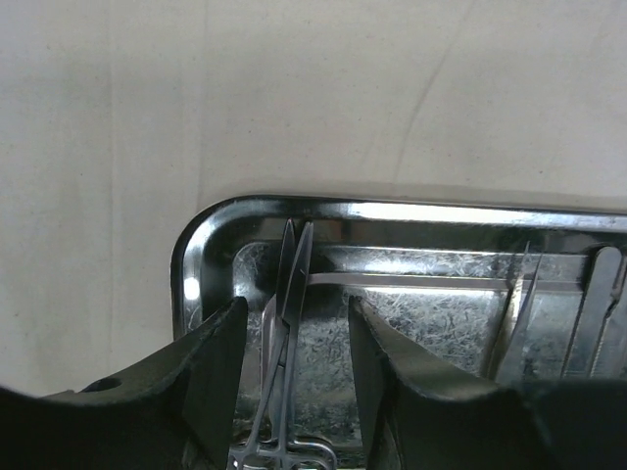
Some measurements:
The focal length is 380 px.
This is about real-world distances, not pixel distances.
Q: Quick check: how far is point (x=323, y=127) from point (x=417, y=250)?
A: Estimated: 6.4 cm.
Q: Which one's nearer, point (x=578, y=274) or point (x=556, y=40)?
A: Point (x=556, y=40), it seems.
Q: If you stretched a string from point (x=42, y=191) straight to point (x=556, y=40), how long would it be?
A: Around 20.8 cm, point to point.
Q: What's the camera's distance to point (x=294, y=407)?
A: I'd say 18.0 cm.
